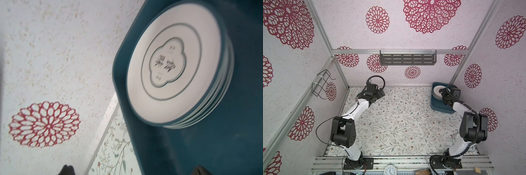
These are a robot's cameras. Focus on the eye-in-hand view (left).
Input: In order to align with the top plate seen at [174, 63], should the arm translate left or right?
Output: Going by the photo, right.
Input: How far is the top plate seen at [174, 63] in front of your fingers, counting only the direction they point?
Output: About 14.4 cm.
